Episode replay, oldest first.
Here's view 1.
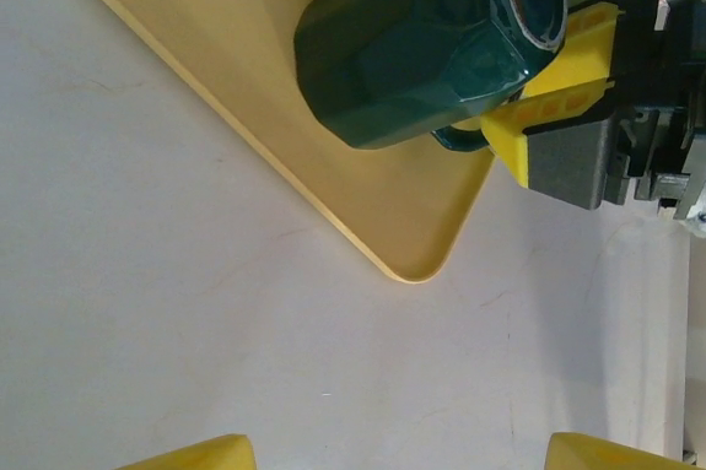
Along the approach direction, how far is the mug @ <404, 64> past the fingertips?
0.149m.
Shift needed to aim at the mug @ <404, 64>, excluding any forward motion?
0.002m right and 0.065m up.
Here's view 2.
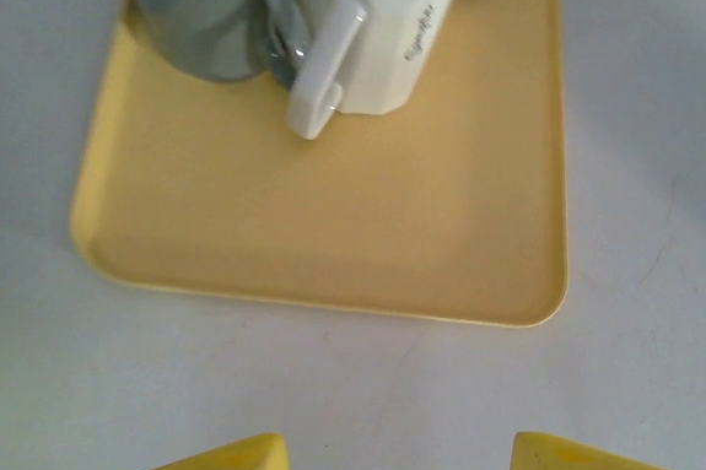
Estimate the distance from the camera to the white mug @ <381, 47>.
0.238m.
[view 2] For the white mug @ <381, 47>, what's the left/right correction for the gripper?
0.009m left.
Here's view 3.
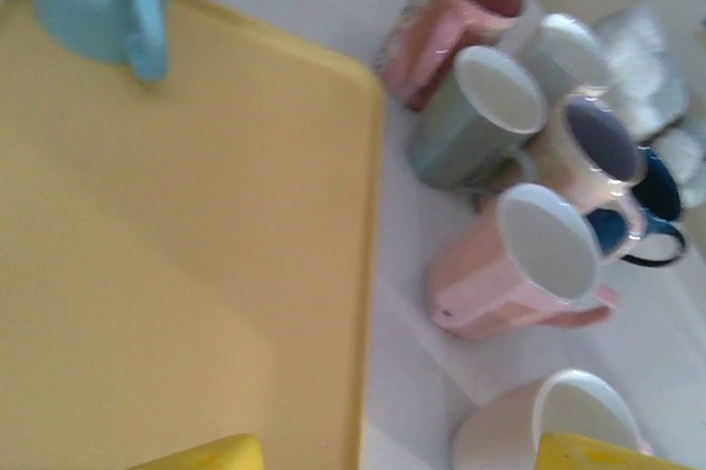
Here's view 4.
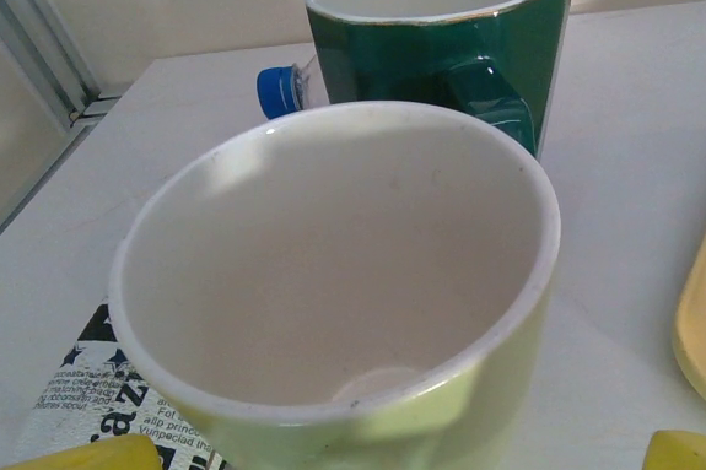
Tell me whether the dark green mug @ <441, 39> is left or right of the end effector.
Right.
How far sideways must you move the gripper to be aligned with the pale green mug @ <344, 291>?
0.016m left.
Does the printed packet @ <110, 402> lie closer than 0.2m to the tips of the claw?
Yes.
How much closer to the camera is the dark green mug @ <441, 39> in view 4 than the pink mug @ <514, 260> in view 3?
0.154m.
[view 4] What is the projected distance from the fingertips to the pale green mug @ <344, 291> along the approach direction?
0.058m.
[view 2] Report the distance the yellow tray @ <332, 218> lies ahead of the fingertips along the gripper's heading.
0.191m.
